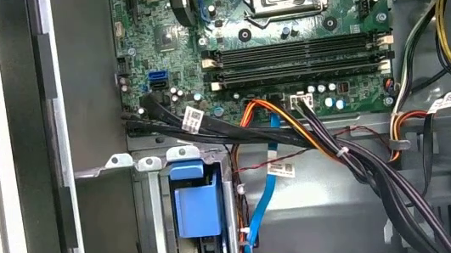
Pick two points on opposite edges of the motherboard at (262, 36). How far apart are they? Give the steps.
True size ≈ 24.1 cm
Opposite edges: (115, 36), (391, 36)
Apparent size = 391 - 115 = 276 px
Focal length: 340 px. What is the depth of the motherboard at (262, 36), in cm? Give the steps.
Depth = focal length · true size / apparent size = 340 · 24.1 / 276 = 29.7 cm
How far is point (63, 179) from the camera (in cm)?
16.9
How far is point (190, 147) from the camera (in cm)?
17.2
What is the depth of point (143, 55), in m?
0.312
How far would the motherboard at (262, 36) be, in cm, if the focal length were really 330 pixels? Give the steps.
Depth = focal length · true size / apparent size = 330 · 24.1 / 276 = 28.8 cm
